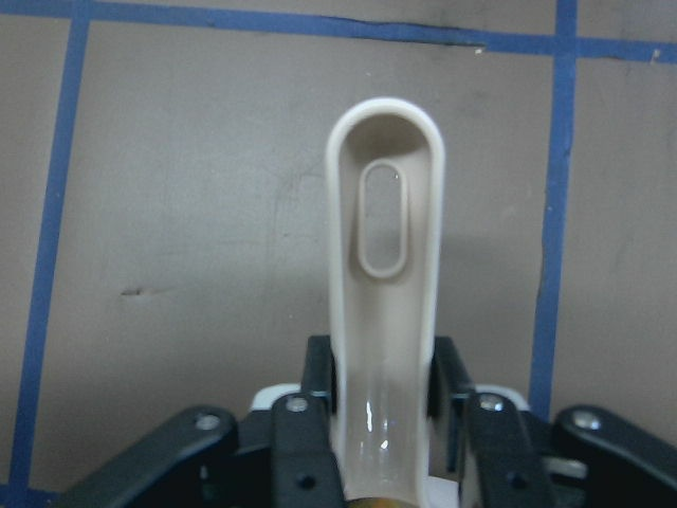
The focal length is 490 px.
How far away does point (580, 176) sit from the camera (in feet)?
0.740

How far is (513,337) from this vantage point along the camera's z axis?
22.3cm

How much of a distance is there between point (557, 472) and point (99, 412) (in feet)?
0.688

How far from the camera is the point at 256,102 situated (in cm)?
24.0

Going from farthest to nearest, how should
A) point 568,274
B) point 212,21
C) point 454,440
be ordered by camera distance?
point 212,21 > point 568,274 > point 454,440

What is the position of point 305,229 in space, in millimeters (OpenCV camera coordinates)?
(-18, -11, 233)

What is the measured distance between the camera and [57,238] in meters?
0.241

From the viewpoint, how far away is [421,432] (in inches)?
5.98

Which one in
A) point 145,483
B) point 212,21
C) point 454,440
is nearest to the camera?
point 145,483

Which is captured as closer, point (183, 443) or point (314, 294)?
point (183, 443)

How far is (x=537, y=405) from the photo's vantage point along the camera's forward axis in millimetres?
219

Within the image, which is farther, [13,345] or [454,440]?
[13,345]

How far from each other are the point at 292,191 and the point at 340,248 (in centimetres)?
10.0

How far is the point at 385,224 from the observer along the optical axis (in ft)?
0.750

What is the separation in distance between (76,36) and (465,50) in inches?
7.71

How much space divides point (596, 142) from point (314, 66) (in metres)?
0.138

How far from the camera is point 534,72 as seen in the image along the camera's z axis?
0.230 metres

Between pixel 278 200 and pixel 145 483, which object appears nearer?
pixel 145 483

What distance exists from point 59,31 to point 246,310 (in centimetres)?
17.4

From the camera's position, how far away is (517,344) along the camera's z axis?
0.729ft

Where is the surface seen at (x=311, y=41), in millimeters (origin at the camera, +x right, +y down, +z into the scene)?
(-16, -104, 240)

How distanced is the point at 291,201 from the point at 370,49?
8.4 cm

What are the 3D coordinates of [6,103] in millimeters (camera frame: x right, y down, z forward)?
(-172, -76, 249)
